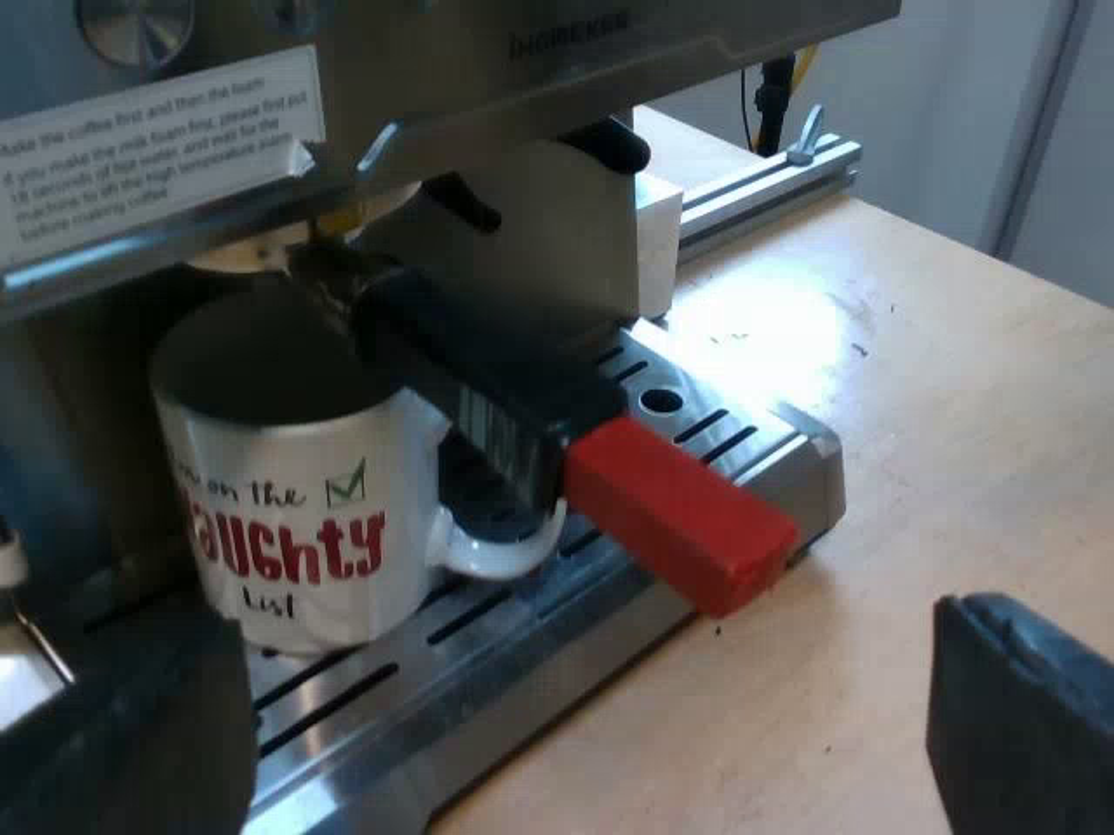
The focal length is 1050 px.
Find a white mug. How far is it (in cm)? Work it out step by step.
Pixel: (322, 534)
Opposite edges: (152, 376), (429, 589)
Span in the image = sqrt((429 - 152)**2 + (589 - 376)**2) = 349 px
True span ~ 11.4 cm
Depth = focal length * true span / span in the image = 1050 * 11.4 / 349 = 34.3 cm
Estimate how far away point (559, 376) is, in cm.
22.8
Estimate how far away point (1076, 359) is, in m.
0.607
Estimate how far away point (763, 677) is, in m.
0.417
